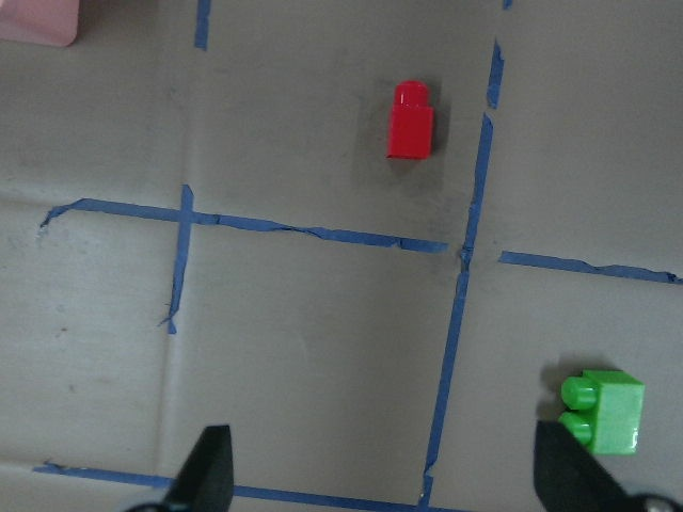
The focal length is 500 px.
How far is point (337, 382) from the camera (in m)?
0.44
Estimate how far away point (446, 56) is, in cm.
39.8
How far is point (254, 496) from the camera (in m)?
0.45
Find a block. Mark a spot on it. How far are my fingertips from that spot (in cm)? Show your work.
Where the fingertips would meet: pixel (380, 434), depth ~ 16.0 cm
Block: pixel (603, 400), depth ~ 40.5 cm
Ahead = object depth - fingertip depth = 40.5 - 16.0 = 24.5 cm
Right of the fingertips ~ 20.1 cm
Down from the fingertips ~ 6.1 cm
Straight-line distance = sqrt(ahead**2 + right**2 + down**2) = sqrt(24.5**2 + 20.1**2 + 6.1**2) = 32.3 cm
